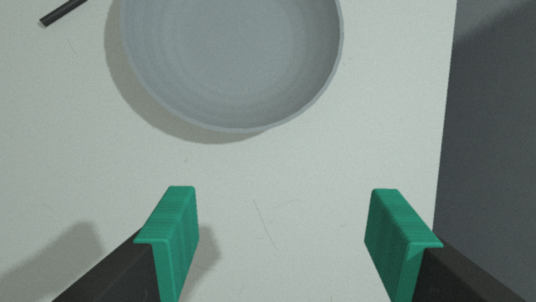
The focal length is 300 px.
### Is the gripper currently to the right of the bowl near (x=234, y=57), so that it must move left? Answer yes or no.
Yes.

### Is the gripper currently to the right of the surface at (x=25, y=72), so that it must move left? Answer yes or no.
Yes.

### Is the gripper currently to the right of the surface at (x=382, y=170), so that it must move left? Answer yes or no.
No.

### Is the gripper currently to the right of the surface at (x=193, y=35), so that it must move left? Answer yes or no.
Yes.

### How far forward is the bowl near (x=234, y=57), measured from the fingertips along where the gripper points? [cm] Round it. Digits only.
14

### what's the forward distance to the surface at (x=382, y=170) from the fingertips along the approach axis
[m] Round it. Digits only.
0.12

